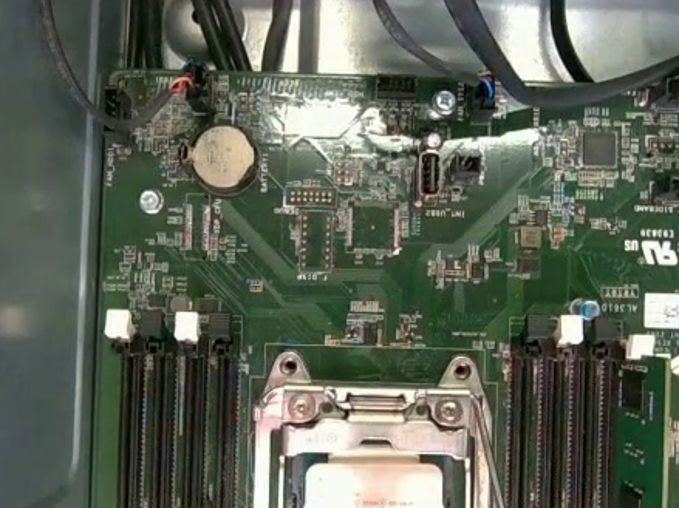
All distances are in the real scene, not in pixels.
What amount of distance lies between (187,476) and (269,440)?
28 mm

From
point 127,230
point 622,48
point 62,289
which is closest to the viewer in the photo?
point 62,289

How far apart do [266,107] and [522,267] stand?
3.87 inches

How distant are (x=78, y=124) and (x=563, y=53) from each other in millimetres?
160

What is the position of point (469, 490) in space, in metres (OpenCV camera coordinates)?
(0.041, 0.075, 0.188)

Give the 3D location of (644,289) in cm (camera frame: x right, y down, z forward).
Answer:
(10.0, 1.2, 19.9)

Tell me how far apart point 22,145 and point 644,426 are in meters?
0.186

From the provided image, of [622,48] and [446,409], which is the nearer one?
[446,409]

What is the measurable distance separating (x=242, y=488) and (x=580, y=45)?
191 millimetres

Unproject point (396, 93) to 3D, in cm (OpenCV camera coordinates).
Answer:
(1.9, -5.2, 20.4)

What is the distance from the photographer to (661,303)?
198 millimetres

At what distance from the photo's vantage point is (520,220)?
201mm

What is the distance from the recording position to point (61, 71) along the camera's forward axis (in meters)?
0.171

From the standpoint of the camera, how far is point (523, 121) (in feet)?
0.673

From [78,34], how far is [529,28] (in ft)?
0.492

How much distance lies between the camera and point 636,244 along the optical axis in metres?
0.200

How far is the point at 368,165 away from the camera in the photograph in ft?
0.668

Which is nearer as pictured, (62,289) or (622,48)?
(62,289)

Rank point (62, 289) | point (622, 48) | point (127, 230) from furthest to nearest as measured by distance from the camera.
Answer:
point (622, 48) → point (127, 230) → point (62, 289)

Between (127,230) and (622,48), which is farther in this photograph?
(622,48)

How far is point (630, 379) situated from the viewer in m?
0.181

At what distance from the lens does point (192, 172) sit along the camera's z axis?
199 millimetres

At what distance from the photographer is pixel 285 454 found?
0.187m
